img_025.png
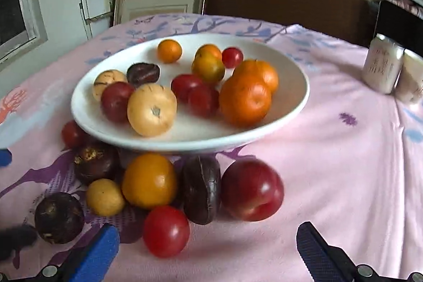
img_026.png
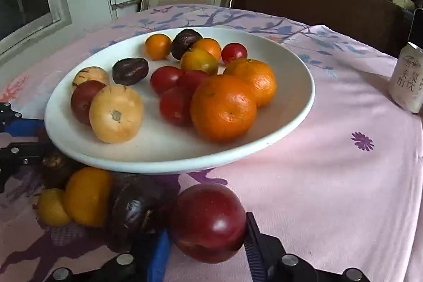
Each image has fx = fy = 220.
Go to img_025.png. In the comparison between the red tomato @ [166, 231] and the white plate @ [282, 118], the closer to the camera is the red tomato.
